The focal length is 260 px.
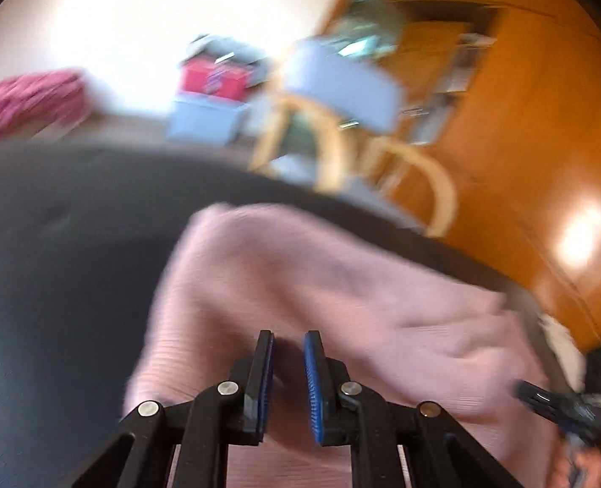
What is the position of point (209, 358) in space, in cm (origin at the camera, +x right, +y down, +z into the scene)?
(-4.1, 5.2, 10.6)

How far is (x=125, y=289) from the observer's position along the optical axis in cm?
14.3

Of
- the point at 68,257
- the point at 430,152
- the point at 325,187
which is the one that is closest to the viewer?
the point at 68,257

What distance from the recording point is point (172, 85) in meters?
1.728

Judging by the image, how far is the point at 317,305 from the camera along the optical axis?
0.562ft

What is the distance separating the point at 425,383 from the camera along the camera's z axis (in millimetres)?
149

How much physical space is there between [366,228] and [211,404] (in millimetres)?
329

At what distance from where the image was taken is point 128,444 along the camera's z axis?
0.140ft

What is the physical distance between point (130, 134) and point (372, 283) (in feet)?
6.661

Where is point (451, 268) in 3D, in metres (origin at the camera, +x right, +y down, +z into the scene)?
(0.271, 0.038, 0.410)

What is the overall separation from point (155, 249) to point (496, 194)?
4.495 feet

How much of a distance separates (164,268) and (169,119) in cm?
234.3

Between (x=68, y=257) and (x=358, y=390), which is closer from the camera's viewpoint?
(x=358, y=390)

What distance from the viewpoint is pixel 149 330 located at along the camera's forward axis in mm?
131

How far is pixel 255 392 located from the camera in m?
0.070

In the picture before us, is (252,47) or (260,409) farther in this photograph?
(252,47)

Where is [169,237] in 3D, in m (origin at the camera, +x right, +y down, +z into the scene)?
(-0.107, -0.007, 0.196)

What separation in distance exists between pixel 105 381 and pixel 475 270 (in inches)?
24.46

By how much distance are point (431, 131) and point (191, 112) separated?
1916 millimetres

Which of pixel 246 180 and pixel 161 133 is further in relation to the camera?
pixel 161 133

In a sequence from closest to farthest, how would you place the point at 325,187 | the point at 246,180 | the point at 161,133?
the point at 246,180
the point at 325,187
the point at 161,133

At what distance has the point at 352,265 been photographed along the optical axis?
0.677 feet

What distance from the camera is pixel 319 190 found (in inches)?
15.27
